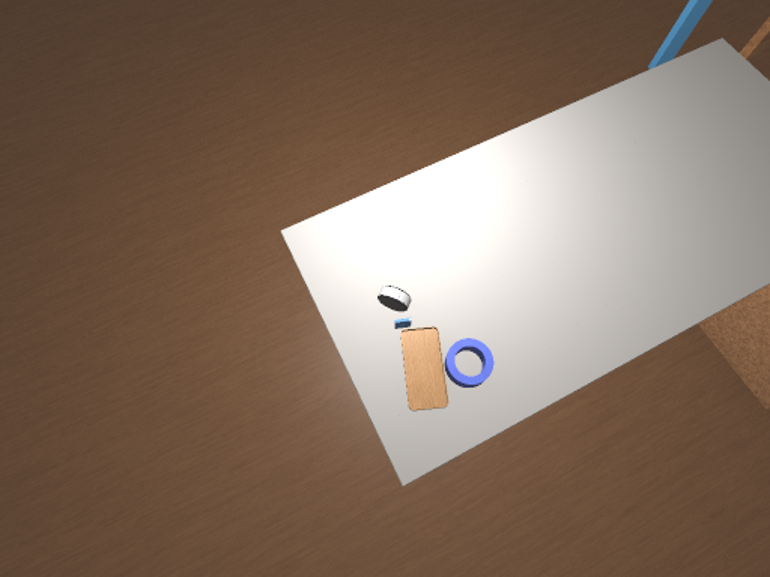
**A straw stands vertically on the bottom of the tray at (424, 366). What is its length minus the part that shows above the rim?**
about 14 mm

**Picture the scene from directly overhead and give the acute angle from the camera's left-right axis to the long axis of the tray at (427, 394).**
about 85°

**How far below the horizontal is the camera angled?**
about 68°

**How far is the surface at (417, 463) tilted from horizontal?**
about 0°

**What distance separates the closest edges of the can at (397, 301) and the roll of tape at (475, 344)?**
about 147 mm

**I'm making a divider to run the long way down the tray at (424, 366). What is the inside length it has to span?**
about 203 mm

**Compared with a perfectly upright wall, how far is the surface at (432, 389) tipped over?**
about 90°

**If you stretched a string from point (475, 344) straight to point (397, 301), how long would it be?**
about 223 mm

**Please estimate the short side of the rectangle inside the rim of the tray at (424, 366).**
about 95 mm

